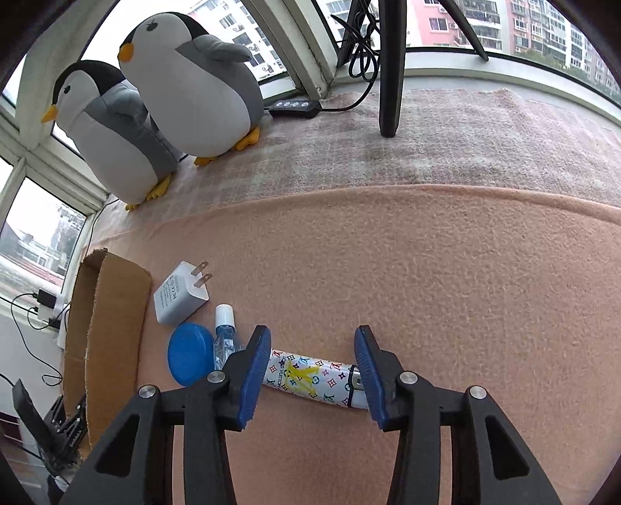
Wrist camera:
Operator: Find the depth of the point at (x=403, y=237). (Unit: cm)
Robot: 13.5
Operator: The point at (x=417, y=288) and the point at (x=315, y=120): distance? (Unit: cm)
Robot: 19.5
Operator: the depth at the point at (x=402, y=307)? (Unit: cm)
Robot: 12.2
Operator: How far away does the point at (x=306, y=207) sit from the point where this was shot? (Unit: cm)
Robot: 17.0
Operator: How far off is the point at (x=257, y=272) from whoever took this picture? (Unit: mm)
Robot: 167
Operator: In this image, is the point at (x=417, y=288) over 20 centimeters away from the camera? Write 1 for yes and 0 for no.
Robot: 0
